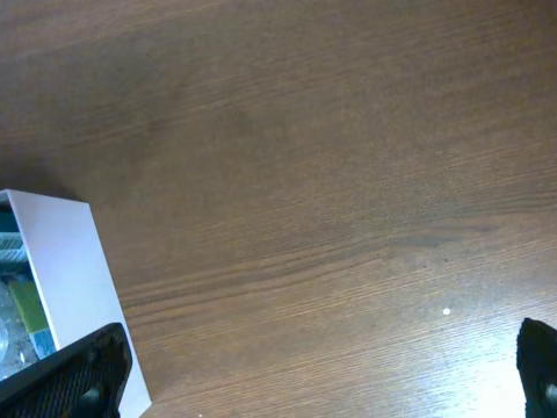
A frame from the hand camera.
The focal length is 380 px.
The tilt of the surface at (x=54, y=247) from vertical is 1 deg.
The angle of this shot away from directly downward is 7 deg.
